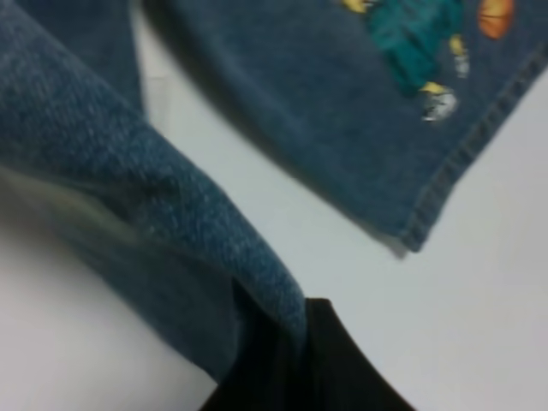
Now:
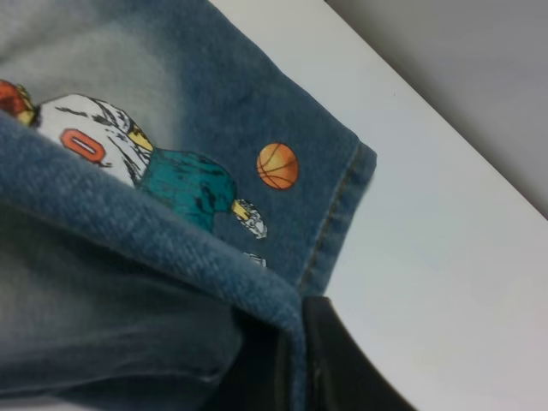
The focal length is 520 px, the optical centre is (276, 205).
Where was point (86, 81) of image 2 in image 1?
out of view
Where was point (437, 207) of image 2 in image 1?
out of view
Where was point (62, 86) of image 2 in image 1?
out of view
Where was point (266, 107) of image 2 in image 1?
out of view
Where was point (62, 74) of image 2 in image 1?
out of view
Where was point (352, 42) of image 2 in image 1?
out of view
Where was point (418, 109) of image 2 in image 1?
out of view
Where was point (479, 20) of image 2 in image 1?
out of view
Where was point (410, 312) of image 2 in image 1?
[507, 195]
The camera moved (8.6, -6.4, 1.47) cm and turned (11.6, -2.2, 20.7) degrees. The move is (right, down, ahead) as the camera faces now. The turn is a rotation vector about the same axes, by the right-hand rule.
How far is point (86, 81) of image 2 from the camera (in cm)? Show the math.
Match in image 1: out of view, so can't triangulate
Estimated depth ≈ 25.4 cm
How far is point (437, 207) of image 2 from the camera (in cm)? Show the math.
Match in image 1: out of view, so can't triangulate
Estimated depth ≈ 37.1 cm
